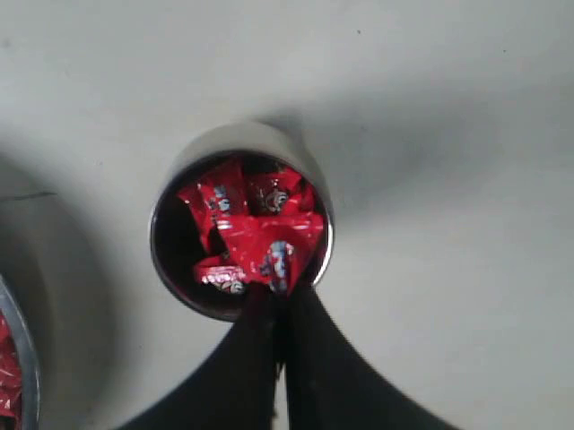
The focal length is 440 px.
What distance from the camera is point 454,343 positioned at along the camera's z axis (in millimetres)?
266

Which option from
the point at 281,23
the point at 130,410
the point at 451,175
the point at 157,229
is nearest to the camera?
the point at 157,229

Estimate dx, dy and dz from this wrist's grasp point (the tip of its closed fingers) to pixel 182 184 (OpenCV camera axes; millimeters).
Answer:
(-36, -36, 36)

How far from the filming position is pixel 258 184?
0.572 feet

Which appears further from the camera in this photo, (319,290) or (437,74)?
(319,290)

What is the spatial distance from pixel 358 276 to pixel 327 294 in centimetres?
2.0

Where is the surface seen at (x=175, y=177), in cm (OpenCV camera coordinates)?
(-3.8, -0.6, 15.2)

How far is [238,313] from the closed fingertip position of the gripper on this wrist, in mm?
52

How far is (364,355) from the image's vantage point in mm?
265

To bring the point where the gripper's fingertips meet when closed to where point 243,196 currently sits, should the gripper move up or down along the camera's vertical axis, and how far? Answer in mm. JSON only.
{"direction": "up", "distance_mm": 32}

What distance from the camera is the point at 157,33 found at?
0.693 feet

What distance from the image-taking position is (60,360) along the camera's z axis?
254 millimetres

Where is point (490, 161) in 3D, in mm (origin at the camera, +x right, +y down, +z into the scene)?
(109, -19, 237)

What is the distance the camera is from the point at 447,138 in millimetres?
233

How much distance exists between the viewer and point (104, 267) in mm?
241

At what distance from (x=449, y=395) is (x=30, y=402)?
23.5 cm

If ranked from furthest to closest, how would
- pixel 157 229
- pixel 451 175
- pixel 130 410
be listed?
pixel 130 410 > pixel 451 175 > pixel 157 229

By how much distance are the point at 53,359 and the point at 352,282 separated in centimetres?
17.5

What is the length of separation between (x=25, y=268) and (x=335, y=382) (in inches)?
8.73

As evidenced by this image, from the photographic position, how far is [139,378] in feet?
0.85

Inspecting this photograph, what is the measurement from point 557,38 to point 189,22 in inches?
7.16

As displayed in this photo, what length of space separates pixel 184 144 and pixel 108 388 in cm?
15.2

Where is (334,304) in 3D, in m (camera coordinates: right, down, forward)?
(0.029, 0.062, 0.255)

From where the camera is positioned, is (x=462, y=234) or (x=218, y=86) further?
(x=462, y=234)

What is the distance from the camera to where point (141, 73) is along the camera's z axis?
0.21 metres

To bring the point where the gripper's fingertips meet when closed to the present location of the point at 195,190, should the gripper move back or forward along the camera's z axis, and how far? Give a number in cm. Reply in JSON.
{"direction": "forward", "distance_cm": 4.0}

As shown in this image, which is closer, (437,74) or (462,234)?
(437,74)
